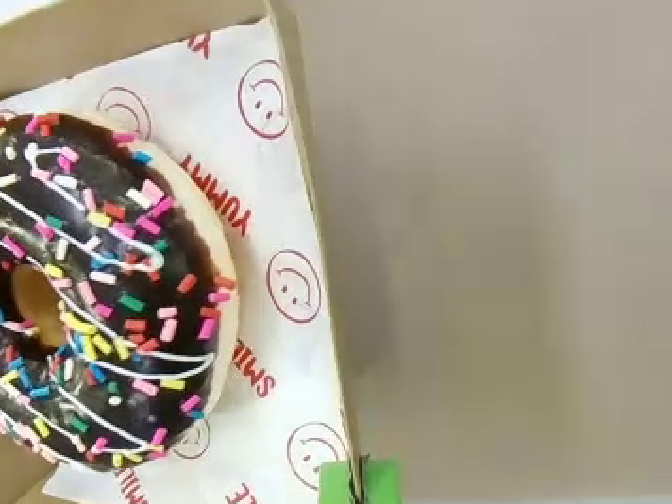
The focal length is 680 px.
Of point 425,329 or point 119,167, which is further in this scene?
point 425,329

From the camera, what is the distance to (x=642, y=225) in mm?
356

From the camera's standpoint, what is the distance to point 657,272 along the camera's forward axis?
35.6cm

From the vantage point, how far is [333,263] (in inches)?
16.87

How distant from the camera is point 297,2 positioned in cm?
41.4

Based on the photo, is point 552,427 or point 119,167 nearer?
point 119,167

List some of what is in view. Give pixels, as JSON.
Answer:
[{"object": "cardboard box", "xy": [306, 219]}]

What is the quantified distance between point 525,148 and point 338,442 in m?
0.263

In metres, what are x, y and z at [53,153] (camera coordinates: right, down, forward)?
(-0.058, -0.021, 0.133)

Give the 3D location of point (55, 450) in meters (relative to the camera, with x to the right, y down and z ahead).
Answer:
(-0.068, 0.047, 0.151)

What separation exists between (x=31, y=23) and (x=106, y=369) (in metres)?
0.083

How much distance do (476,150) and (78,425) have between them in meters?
0.295

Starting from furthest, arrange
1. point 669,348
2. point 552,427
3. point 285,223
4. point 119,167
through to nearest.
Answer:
point 552,427
point 669,348
point 285,223
point 119,167

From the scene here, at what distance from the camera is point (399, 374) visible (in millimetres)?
422

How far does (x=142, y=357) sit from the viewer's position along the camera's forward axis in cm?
13.6

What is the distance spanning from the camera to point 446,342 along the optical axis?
0.408 meters

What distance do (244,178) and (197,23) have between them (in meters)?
0.038

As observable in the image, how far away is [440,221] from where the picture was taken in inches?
15.72
